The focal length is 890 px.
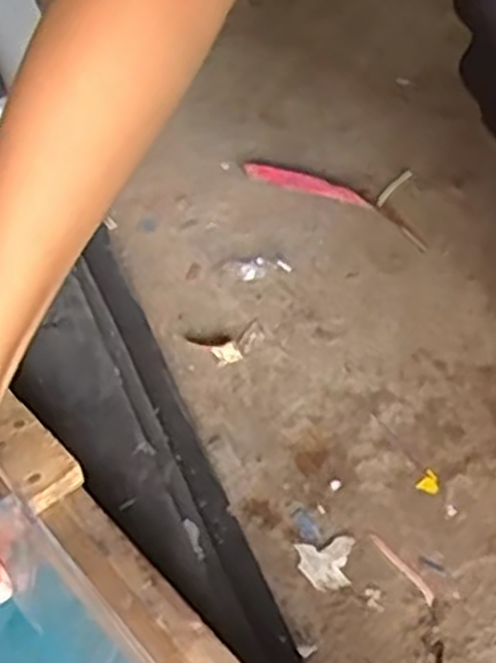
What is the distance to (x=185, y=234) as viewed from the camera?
2.331 feet

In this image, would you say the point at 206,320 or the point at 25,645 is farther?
the point at 206,320

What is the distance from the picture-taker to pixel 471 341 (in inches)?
24.49

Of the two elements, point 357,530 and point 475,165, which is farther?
point 475,165

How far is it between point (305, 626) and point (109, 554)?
131mm

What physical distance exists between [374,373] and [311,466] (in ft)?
0.28

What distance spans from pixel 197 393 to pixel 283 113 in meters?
0.33

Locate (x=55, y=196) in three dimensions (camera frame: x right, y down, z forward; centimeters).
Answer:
(-7.2, -5.0, 32.8)

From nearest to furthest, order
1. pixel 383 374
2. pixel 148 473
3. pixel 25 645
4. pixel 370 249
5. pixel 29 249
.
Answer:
1. pixel 29 249
2. pixel 25 645
3. pixel 148 473
4. pixel 383 374
5. pixel 370 249

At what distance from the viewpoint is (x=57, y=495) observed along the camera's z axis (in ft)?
1.42

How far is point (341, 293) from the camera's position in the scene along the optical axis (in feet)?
2.14

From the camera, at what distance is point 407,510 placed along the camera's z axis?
542 millimetres

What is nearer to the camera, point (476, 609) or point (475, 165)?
point (476, 609)

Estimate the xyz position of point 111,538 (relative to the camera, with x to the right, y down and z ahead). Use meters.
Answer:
(-0.065, 0.098, 0.424)

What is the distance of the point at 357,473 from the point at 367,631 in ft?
0.32

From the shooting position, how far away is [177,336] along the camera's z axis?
0.63 m

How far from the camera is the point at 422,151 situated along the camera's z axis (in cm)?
74.0

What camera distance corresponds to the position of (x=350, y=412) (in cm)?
58.4

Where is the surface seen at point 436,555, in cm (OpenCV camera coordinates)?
(10.7, 12.7, 52.2)

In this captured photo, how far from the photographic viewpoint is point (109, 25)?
12.78 inches

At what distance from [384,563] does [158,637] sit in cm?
17.4

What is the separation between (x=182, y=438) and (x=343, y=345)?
0.14 meters

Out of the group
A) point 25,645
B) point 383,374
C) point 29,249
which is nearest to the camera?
point 29,249
